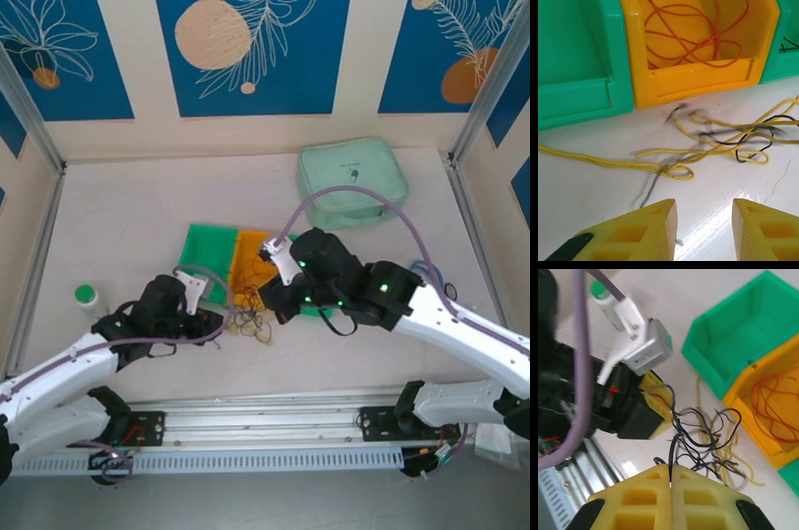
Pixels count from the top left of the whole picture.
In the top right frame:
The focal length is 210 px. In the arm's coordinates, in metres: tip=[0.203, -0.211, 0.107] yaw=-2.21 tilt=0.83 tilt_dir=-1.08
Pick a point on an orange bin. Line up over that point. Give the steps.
Orange bin: pixel (695, 81)
Where the gripper would land: (656, 201)
Gap right in the picture ≈ 0.016 m
Gap up in the picture ≈ 0.091 m
Picture right, in the arm's axes = (cos(yaw), sin(yaw)) = (cos(-2.21), sin(-2.21)) = (-0.597, -0.803)
Picture up, in the arm's axes = (-sin(yaw), cos(yaw)) = (0.803, -0.597)
Move = gap right * picture right + gap up * picture up = 0.016 * (-0.597, -0.803) + 0.091 * (0.803, -0.597) = (0.064, -0.067) m
New position = tip + move = (0.203, -0.211) + (0.064, -0.067) = (0.267, -0.278) m
Distance to move = sqrt(0.064^2 + (-0.067)^2) = 0.093 m
Lined up before moving (within 0.02 m)? 0.093 >= 0.02, so no
